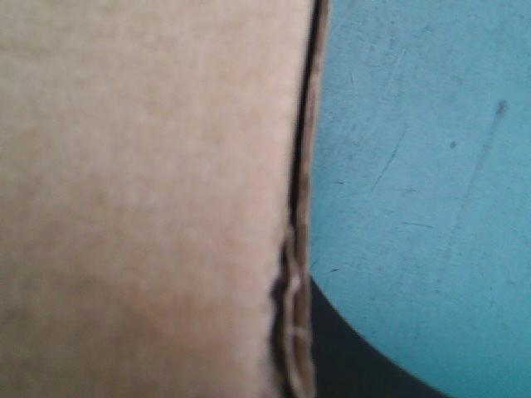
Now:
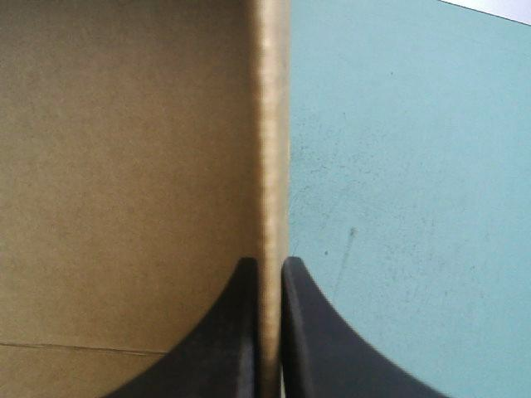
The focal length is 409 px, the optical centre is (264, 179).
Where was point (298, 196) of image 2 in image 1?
[411, 44]
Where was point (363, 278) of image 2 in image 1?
[512, 184]
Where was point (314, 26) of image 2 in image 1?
out of view
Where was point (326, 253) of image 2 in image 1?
[453, 145]
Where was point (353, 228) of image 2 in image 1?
[502, 101]
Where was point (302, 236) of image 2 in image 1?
[414, 117]
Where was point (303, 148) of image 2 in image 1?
out of view
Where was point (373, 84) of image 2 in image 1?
out of view
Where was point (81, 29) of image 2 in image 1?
out of view
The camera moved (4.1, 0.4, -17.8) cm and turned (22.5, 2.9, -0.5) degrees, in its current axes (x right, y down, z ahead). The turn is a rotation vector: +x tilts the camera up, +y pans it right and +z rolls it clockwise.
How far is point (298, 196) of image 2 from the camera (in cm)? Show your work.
Same point in image 1: (411, 44)
Lens distortion: small
Without the rotation = (411, 44) rotated by (-22.5, -2.9, 0.5) degrees = (382, 211)
Shift in x = 382 - 298 = 84 px
Pixels from centre = 382 - 264 = 118 px
Depth = (focal length * move right - pixels from centre * move ahead) / shift = (409 * 4.1 - 118 * (-17.8)) / 84 = (1676.9 - (-2100.4)) / 84 = 3777.3 / 84 = 45.0 cm
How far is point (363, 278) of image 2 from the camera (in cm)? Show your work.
Same point in image 1: (512, 184)
Lens distortion: small
Without the rotation = (512, 184) rotated by (-22.5, -2.9, 0.5) degrees = (504, 354)
Shift in x = 504 - 363 = 141 px
Pixels from centre = 504 - 264 = 240 px
Depth = (focal length * move right - pixels from centre * move ahead) / shift = (409 * 4.1 - 240 * (-17.8)) / 141 = (1676.9 - (-4272)) / 141 = 5948.9 / 141 = 42.2 cm
